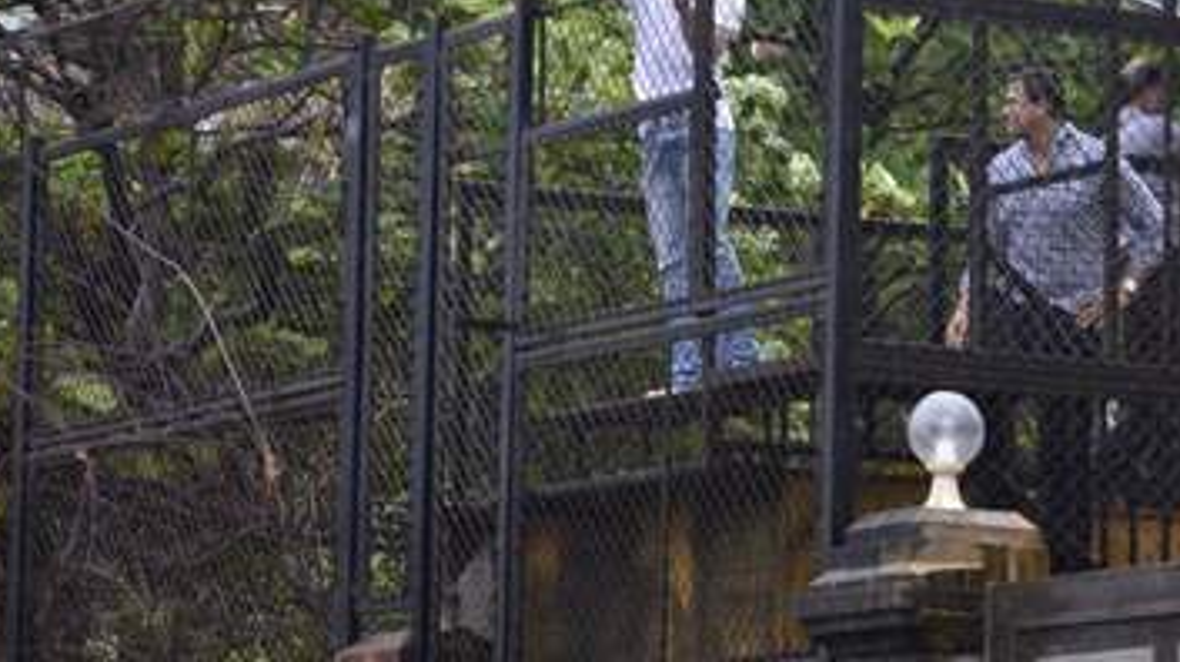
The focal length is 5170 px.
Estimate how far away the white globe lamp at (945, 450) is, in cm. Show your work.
Opposite edges: (945, 390), (945, 510)
Real span ≈ 34.1 cm
Span in pixels = 510 - 390 = 120 px
Distance from the camera = focal length × real span / span in pixels = 5170 × 34.1 / 120 = 1469.1 cm
